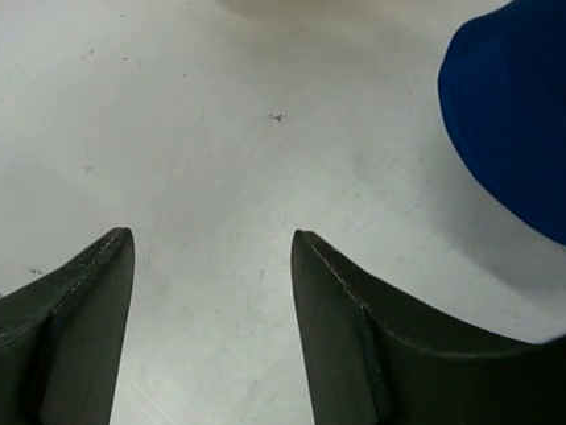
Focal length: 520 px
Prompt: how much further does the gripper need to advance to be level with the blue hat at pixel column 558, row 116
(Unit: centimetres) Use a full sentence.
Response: The approach-axis offset between the TCP and the blue hat at pixel column 558, row 116 is 10.8 centimetres.

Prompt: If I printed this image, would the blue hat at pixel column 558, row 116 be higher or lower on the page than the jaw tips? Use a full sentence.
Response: The blue hat at pixel column 558, row 116 is higher in the image.

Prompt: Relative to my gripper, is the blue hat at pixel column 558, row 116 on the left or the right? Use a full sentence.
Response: To grasp the blue hat at pixel column 558, row 116, the jaws have to slide right.

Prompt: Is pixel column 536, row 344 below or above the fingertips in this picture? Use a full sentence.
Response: Pixel column 536, row 344 appears below the fingertips in the picture.

